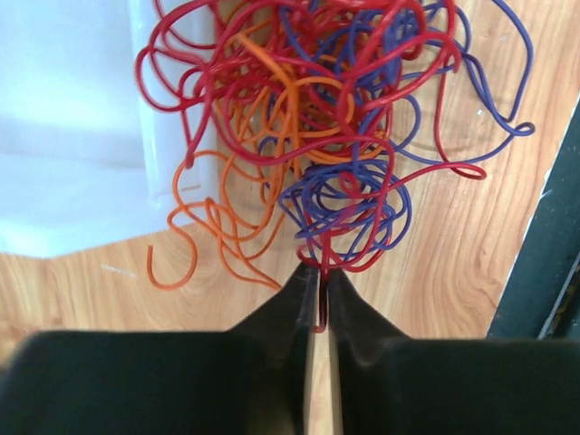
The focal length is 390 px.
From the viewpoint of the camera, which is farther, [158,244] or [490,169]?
[158,244]

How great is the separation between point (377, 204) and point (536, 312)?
12.3 cm

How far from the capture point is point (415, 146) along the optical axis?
0.571 feet

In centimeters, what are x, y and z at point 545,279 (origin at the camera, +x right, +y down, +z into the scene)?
(13.4, 3.3, 19.3)

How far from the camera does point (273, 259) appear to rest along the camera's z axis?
0.21 metres

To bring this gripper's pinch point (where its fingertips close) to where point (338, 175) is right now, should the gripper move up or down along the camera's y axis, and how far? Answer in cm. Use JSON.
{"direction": "up", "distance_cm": 3.6}

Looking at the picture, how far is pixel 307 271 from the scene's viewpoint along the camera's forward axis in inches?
5.15

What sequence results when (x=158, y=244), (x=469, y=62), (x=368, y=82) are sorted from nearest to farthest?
1. (x=368, y=82)
2. (x=469, y=62)
3. (x=158, y=244)

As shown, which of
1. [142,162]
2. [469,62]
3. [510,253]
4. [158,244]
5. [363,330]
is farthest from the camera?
[158,244]

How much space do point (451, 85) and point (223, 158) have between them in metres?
0.10

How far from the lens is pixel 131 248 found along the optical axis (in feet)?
0.75

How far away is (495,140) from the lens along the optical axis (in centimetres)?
16.6

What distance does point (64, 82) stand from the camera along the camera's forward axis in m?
0.20

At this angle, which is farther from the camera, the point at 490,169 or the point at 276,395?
the point at 490,169

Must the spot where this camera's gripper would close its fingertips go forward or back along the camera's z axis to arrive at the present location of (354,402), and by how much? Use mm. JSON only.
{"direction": "back", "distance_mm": 99}

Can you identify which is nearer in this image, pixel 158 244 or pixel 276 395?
pixel 276 395

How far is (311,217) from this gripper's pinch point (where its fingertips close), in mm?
30

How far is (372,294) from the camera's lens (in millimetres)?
208

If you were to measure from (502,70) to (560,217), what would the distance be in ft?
0.26

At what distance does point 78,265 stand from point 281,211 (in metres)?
0.13

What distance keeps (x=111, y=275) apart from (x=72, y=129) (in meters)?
0.09

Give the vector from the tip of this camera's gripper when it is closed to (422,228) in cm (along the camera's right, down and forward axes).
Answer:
(5.3, -1.4, 4.0)

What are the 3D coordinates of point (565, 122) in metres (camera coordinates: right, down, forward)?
(0.118, -0.041, 0.157)

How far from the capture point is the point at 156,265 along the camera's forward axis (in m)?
0.23

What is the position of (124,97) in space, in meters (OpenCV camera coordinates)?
(-0.078, -0.057, 0.193)

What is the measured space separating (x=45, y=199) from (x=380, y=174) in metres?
0.13

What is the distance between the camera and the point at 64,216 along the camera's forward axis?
14.5 centimetres
